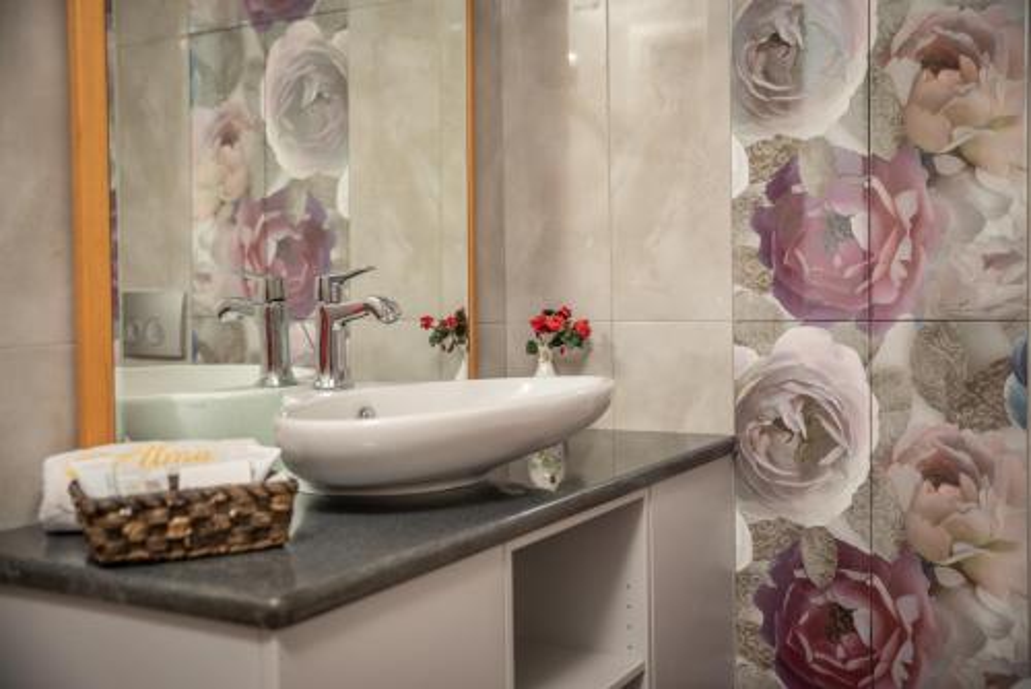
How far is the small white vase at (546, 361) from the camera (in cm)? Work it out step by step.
Edges: (545, 345), (545, 377)
Real span ≈ 6.8 cm
Span in pixels = 377 - 345 = 32 px
Focal length ≈ 1000 px
Distance = focal length · real span / span in pixels = 1000 · 6.8 / 32 = 212.5 cm
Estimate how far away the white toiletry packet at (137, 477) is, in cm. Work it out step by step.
Edges: (114, 480), (168, 477)
Real span ≈ 6.2 cm
Span in pixels = √((168 - 114)² + (480 - 477)²) = 54 px
Distance = focal length · real span / span in pixels = 1000 · 6.2 / 54 = 114.8 cm
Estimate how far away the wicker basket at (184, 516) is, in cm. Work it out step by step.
Edges: (77, 518), (293, 515)
Real span ≈ 23.5 cm
Span in pixels = √((293 - 77)² + (518 - 515)²) = 216 px
Distance = focal length · real span / span in pixels = 1000 · 23.5 / 216 = 108.8 cm
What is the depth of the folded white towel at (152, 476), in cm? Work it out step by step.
Edges: (37, 513), (280, 453)
Real span ≈ 30.2 cm
Span in pixels = √((280 - 37)² + (513 - 453)²) = 250 px
Distance = focal length · real span / span in pixels = 1000 · 30.2 / 250 = 120.8 cm
